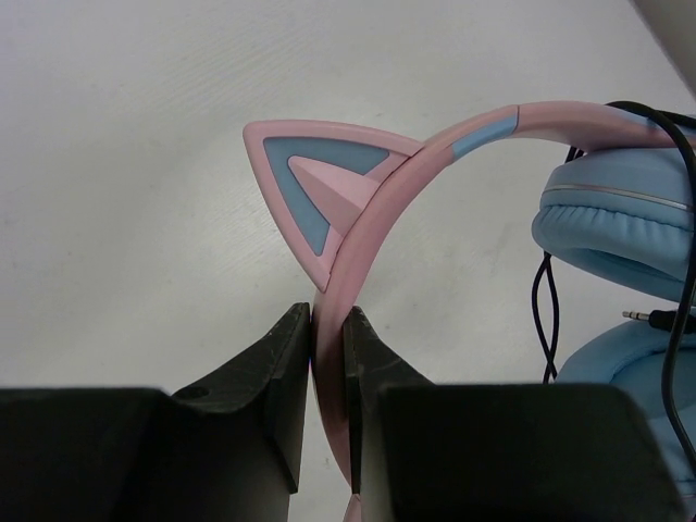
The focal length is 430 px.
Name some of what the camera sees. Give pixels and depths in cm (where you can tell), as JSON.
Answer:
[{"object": "ear cups", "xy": [620, 223], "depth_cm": 13.4}, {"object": "headband", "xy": [370, 207], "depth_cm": 12.6}, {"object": "thin black cable", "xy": [557, 311]}]

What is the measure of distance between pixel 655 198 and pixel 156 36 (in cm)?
38.7

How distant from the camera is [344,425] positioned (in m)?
0.129

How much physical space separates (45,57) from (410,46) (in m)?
0.314

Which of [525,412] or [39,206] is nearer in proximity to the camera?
[525,412]

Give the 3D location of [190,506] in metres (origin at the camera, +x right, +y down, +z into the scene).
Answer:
(-0.017, 0.025, 0.043)

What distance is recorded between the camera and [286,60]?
0.381 m

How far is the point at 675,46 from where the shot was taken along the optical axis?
485 mm

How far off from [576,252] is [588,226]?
14 mm

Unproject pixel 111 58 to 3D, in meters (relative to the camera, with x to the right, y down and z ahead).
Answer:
(-0.198, -0.173, 0.348)

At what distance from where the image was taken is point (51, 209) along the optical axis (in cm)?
33.2

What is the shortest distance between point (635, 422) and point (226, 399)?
56 millimetres

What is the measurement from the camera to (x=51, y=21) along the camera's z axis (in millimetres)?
341

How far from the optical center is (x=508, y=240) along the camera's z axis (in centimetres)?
41.8

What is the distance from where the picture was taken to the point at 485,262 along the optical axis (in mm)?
412

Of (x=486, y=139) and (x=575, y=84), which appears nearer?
(x=486, y=139)

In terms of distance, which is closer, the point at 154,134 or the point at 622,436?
the point at 622,436

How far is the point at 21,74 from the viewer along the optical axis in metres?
0.333
